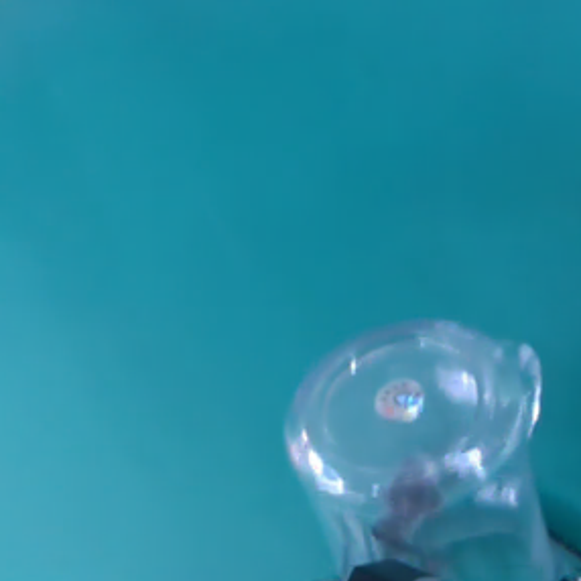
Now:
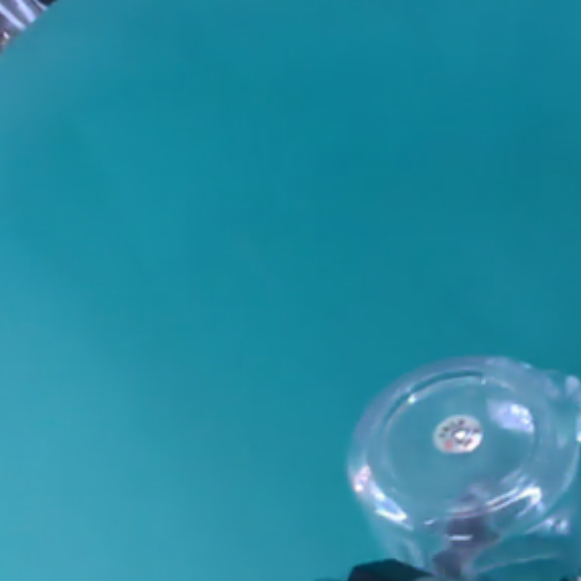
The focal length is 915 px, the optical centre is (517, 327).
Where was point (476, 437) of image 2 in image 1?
[417, 401]
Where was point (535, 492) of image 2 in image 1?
[476, 459]
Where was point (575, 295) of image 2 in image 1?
[543, 274]
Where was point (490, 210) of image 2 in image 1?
[459, 184]
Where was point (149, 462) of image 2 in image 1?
[101, 431]
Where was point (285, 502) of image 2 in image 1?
[238, 477]
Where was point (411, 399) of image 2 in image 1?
[354, 362]
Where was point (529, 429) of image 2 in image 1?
[472, 392]
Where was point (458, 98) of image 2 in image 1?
[431, 69]
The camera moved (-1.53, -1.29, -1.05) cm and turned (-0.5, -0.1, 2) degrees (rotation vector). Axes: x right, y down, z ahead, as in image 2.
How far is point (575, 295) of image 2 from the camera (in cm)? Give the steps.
Same point in image 1: (543, 274)
Lens distortion: small
Corrected for the turn = (543, 274) rotated by (0.5, 0.1, -2) degrees = (543, 265)
Parallax in x = 543 - 575 = -32 px
Pixels from centre = 543 - 517 = 26 px
Depth = (focal length * move right - pixels from centre * move ahead) / parallax = (915 * (-1.53) - 26 * (-1.05)) / (-32) = (-1399.95 - (-27.3)) / (-32) = -1372.65 / (-32) = 42.9 cm
